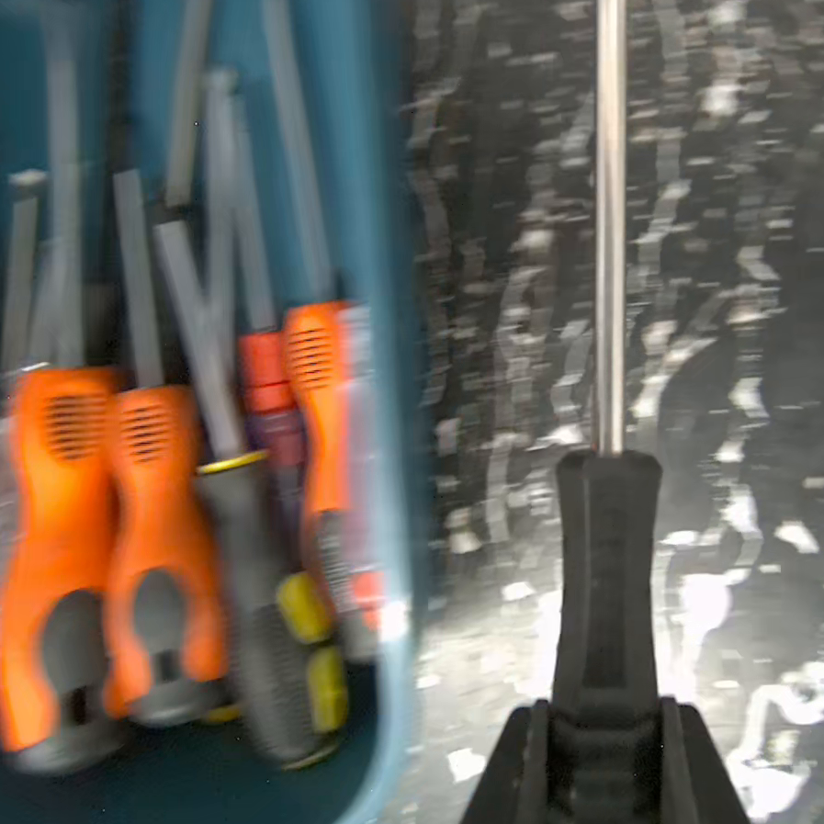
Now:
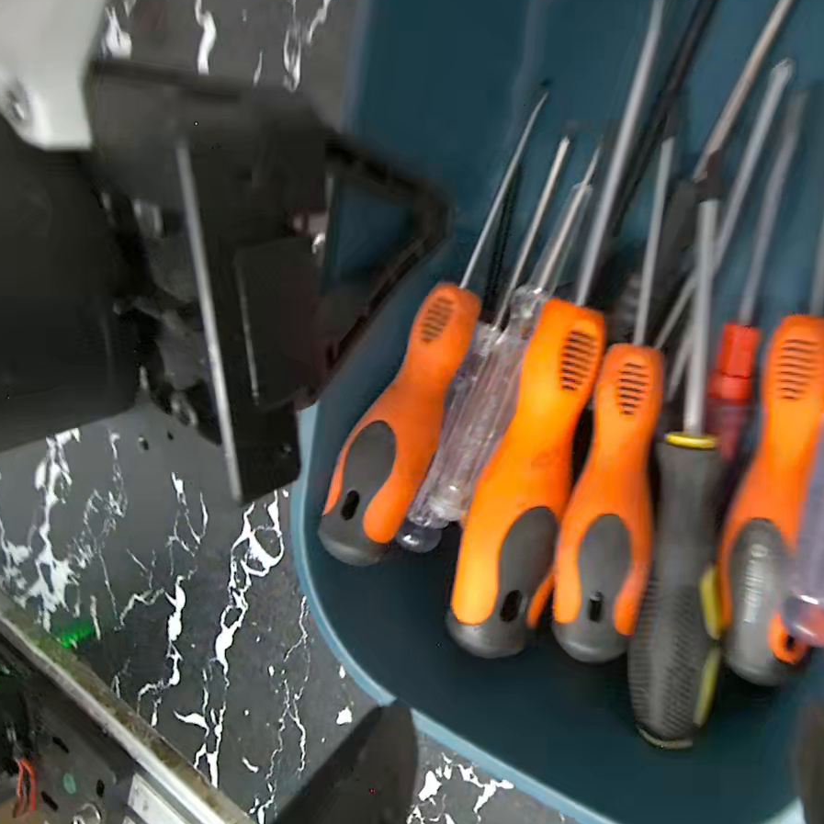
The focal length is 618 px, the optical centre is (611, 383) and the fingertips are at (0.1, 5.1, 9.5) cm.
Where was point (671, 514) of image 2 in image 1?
[231, 541]
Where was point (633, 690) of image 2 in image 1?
[250, 728]
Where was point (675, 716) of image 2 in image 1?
[301, 734]
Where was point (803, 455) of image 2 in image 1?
[341, 435]
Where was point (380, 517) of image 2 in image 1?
out of view
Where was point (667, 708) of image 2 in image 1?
[289, 730]
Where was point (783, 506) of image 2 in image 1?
[339, 490]
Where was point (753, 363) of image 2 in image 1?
[282, 366]
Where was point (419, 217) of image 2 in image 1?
out of view
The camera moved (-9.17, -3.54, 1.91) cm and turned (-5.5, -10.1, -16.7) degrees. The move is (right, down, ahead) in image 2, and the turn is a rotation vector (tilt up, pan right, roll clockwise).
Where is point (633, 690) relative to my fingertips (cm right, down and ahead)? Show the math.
Same point in image 1: (250, 728)
Lens distortion: small
With the camera's turn undone = (250, 728) rotated by (5.5, 10.1, 16.7) degrees = (330, 541)
Parallax in x = 330 - 633 = -303 px
Pixels from centre = 330 - 611 = -281 px
Depth = (focal length * move right - pixels from centre * move ahead) / parallax = (618 * (-9.17) - (-281) * 1.91) / (-303) = (-5667.06 - (-536.71)) / (-303) = -5130.35 / (-303) = 16.9 cm
Right of the camera ≈ 0.6 cm
Down from the camera ≈ 7.8 cm
Offset = (right, down, depth) - fingertips = (0.6, 7.8, 16.9) - (0.1, 5.1, 9.5) = (0.5, 2.7, 7.4) cm
Is that point where the fingertips would close? no
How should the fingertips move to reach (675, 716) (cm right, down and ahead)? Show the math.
Same point in image 1: (301, 734)
Lens distortion: small
With the camera's turn undone = (301, 734) rotated by (5.5, 10.1, 16.7) degrees = (368, 561)
Parallax in x = 368 - 675 = -307 px
Pixels from centre = 368 - 611 = -243 px
Depth = (focal length * move right - pixels from centre * move ahead) / parallax = (618 * (-9.17) - (-243) * 1.91) / (-307) = (-5667.06 - (-464.13)) / (-307) = -5202.93 / (-307) = 16.9 cm
Right of the camera ≈ 1.8 cm
Down from the camera ≈ 8.5 cm
Offset = (right, down, depth) - fingertips = (1.8, 8.5, 16.9) - (0.1, 5.1, 9.5) = (1.7, 3.4, 7.4) cm
Is that point where the fingertips would close? no
